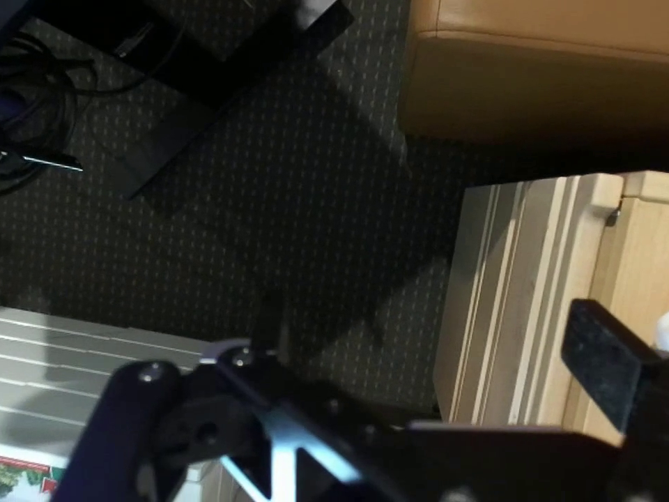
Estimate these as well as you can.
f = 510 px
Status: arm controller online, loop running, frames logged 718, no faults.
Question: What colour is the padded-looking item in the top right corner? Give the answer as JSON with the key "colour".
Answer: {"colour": "tan"}

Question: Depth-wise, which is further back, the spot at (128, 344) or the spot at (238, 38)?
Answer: the spot at (238, 38)

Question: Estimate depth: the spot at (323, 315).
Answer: about 113.0 centimetres

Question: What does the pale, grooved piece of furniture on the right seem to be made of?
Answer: It seems to be made of light-coloured wood.

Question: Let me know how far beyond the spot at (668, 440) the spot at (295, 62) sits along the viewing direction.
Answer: about 98.6 centimetres

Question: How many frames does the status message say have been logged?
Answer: The status message says 718 frames have been logged.

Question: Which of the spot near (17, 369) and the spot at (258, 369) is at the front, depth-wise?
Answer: the spot at (258, 369)

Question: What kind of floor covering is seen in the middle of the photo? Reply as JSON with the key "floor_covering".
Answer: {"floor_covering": "dark carpet with small light specks"}

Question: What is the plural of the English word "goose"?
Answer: The plural of "goose" is "geese".

